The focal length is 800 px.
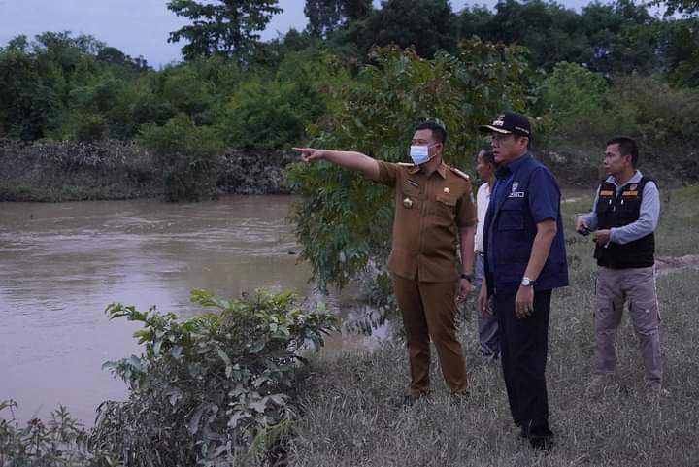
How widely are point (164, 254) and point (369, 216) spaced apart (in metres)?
8.42

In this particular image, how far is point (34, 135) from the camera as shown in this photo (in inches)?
1323

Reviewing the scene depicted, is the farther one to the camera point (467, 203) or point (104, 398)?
point (104, 398)

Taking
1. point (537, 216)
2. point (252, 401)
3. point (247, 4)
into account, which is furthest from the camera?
point (247, 4)

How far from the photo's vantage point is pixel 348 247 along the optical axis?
7750mm

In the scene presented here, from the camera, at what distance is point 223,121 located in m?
30.8

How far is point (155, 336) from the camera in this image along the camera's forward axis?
5242 millimetres

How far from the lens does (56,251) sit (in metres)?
15.6

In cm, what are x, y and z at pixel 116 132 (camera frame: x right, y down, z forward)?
(-921, -400, 3161)

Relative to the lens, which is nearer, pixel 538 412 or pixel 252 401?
pixel 538 412

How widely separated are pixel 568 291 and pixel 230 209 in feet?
54.5

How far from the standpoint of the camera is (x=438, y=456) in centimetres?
403

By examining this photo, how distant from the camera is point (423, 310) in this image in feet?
16.4

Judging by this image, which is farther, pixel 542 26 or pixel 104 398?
pixel 542 26

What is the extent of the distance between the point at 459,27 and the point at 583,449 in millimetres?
41580

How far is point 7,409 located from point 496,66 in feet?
18.5

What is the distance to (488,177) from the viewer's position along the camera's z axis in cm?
602

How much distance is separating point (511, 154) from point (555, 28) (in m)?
46.7

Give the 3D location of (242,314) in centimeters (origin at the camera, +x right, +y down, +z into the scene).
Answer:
(-73, 55, 545)

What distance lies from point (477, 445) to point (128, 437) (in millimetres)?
2332

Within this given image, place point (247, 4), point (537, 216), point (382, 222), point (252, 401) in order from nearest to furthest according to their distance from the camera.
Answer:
1. point (537, 216)
2. point (252, 401)
3. point (382, 222)
4. point (247, 4)

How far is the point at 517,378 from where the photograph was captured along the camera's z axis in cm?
415

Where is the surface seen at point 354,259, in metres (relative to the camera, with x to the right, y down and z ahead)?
(0.05, 0.26, 7.79)
